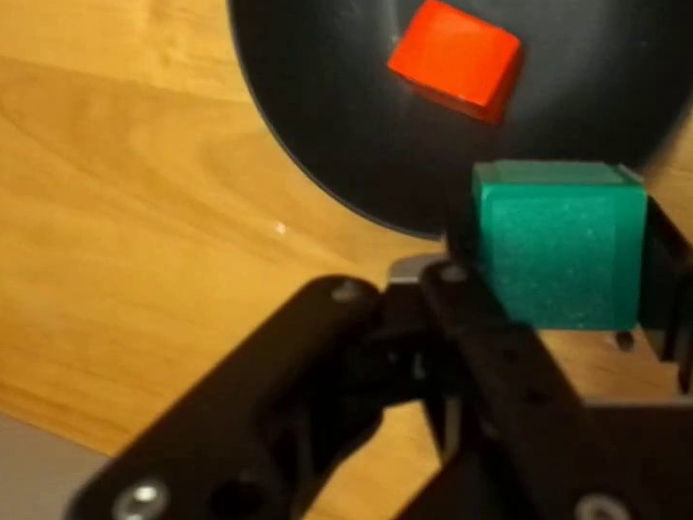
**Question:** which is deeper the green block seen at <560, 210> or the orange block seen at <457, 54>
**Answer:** That would be the orange block.

